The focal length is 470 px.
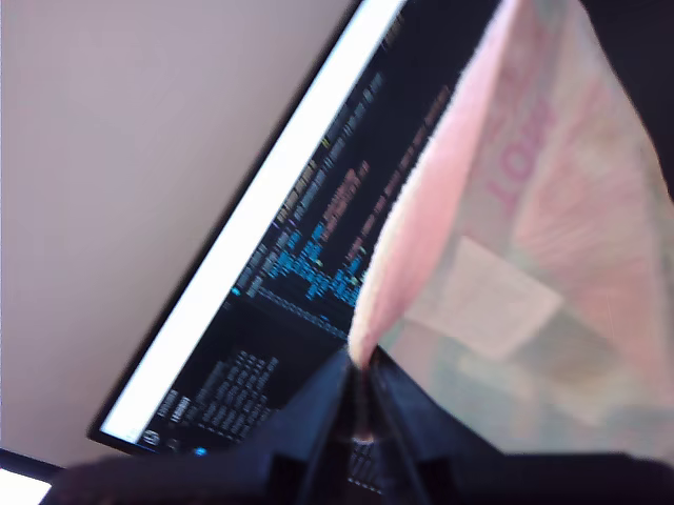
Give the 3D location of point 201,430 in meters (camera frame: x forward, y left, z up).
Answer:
(0.296, 0.088, -0.107)

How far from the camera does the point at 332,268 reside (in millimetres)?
312

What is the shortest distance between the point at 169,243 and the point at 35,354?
0.10m

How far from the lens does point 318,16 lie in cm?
32.9

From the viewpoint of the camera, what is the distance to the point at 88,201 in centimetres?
29.6

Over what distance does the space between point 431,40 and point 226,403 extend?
0.27 metres

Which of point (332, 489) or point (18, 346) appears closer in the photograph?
point (332, 489)

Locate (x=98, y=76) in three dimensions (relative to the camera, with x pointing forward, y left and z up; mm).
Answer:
(292, 150, 111)

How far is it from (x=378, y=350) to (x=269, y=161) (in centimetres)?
19.7

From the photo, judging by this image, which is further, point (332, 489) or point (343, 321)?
point (343, 321)

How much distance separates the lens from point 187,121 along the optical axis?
1.021ft

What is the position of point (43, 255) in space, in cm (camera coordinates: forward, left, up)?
(28.9, 18.1, 0.2)

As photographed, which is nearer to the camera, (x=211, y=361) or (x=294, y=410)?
(x=294, y=410)

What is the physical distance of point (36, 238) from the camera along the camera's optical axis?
0.939ft

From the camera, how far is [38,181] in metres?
0.28

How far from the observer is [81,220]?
29.5 cm

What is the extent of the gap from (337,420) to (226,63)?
0.927ft

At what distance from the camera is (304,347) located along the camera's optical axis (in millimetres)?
311

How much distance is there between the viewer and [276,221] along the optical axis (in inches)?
11.71

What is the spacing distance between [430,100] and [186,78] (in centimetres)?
16.1

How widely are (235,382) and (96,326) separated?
0.10 meters
